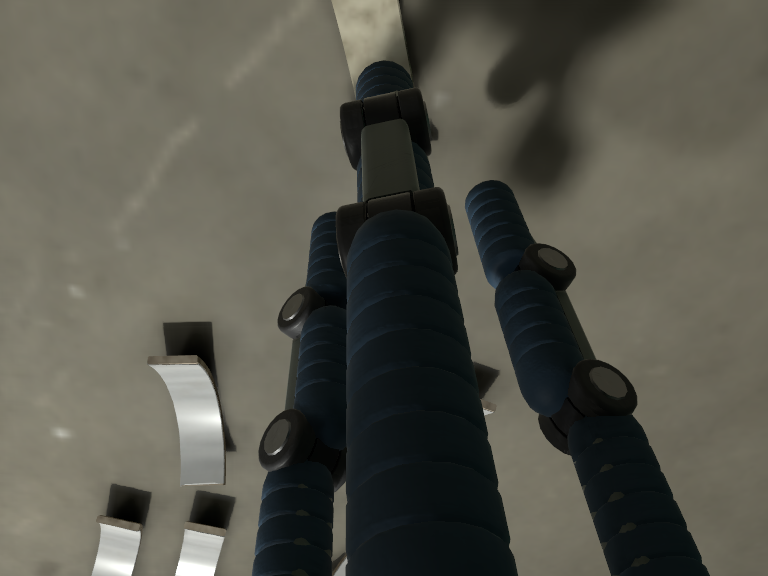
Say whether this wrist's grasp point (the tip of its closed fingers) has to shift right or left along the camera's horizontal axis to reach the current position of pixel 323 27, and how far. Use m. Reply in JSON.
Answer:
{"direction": "left", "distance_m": 0.028}

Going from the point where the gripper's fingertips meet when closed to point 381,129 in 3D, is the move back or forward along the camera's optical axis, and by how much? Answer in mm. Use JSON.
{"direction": "back", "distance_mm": 54}

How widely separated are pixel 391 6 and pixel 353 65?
0.024m

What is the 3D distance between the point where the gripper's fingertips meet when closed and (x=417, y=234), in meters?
0.092

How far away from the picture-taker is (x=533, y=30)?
0.691 feet

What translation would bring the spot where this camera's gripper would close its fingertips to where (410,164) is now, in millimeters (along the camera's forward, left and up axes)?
(-66, 2, -3)

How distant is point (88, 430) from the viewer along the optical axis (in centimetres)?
30.3

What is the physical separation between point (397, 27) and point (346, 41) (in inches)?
0.73

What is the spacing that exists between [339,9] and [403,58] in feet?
0.091

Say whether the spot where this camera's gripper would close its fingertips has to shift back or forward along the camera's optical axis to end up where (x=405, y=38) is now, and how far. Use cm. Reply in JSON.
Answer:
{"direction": "forward", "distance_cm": 3.5}

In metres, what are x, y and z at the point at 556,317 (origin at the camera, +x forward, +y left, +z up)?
(0.140, -0.041, -0.007)

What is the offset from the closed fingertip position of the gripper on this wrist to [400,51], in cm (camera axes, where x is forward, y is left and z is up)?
(3.7, 0.1, 5.8)

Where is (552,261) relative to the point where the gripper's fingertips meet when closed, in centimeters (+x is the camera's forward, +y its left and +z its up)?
(-1.8, -3.8, -1.9)

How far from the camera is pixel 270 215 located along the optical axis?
0.804ft

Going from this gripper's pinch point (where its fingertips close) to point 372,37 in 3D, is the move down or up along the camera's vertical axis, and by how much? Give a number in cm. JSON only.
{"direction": "up", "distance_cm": 6.2}

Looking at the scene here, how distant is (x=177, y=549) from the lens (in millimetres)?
350

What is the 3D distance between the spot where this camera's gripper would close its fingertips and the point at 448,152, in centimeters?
6.7

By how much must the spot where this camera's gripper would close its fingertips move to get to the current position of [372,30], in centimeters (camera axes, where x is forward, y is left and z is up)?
(3.2, 1.1, 6.4)

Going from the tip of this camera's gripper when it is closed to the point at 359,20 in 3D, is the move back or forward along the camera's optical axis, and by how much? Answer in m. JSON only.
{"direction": "forward", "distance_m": 0.030}

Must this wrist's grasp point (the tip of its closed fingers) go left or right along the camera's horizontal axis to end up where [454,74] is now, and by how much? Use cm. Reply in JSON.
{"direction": "right", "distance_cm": 1.9}
